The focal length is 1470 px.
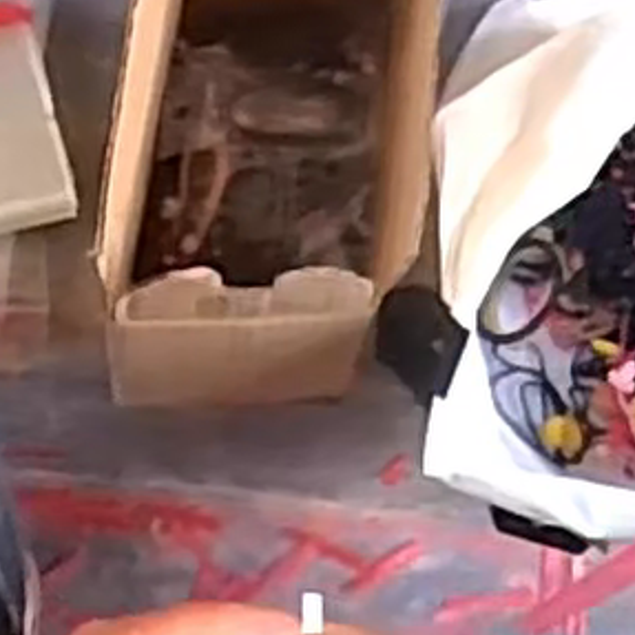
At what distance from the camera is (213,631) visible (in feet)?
1.279

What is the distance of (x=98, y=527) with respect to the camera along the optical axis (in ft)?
2.794

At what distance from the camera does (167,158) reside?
0.667 m

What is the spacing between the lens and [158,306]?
1.782 feet

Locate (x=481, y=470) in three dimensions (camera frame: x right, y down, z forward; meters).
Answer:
(0.063, 0.058, 0.572)

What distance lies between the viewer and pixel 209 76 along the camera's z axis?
653mm

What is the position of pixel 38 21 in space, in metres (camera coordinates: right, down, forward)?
(-0.141, -0.150, 0.730)

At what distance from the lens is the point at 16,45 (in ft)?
2.367

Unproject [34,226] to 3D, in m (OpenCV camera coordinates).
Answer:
(-0.136, -0.044, 0.701)

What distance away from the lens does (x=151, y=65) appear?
56.6 cm

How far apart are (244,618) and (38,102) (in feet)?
1.280

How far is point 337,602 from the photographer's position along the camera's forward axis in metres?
0.861

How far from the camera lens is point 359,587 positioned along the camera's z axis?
0.865 metres
